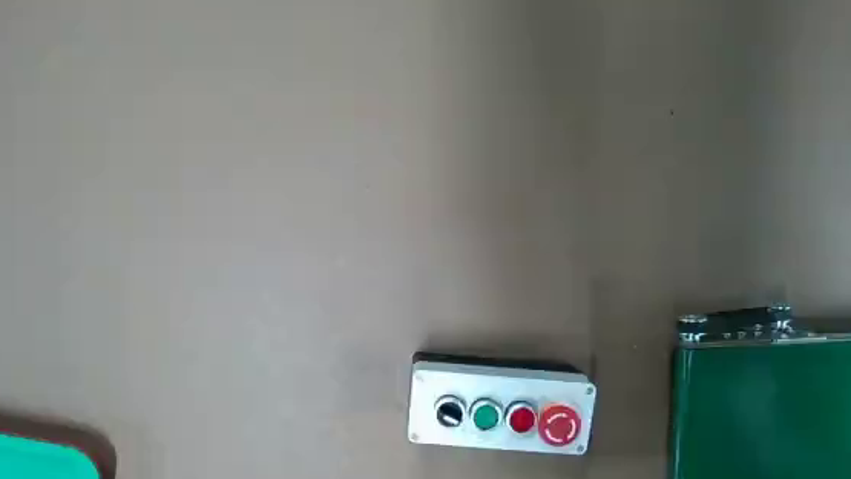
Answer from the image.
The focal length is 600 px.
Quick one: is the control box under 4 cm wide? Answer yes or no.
no

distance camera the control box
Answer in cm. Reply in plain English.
Maybe 54.9 cm.

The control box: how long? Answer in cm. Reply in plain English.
Looks like 17.4 cm.

